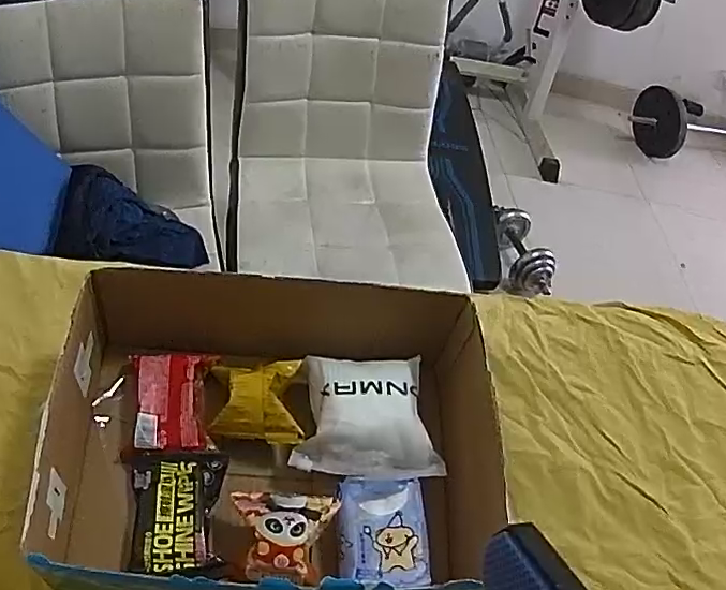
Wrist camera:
Give an estimate of the distance between the white pouch at x=364, y=428 and the pale blue tissue pack at x=387, y=532. Use centimetres. Answer in JSON.
Answer: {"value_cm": 8.5}
Between point x=717, y=291 and the cardboard box at x=482, y=412, which is nearer the lens? Answer in JSON.
Answer: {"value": "cardboard box at x=482, y=412"}
Quick one: depth of the red pack at x=171, y=401 (centimetres)? Answer in JSON.
Answer: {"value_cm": 52.2}
depth from camera for the yellow pack at x=258, y=414
Use centimetres. Answer in JSON.
Answer: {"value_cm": 52.1}
Please report the distance between the lens and the white pouch at x=364, y=428. Use centimetres. Answer in JSON.
Answer: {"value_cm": 51.8}
Could you estimate how far point x=71, y=284 is from the camera (centimetres)? Answer in JSON.
Answer: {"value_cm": 61.6}
Find the distance between point x=722, y=576 and point x=2, y=353. Use centimetres. Answer in JSON.
Answer: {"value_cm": 75.0}
Given point x=401, y=85 and the orange cartoon pack at x=280, y=535, return the one closer to the camera. Answer in JSON.
Answer: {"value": "orange cartoon pack at x=280, y=535"}
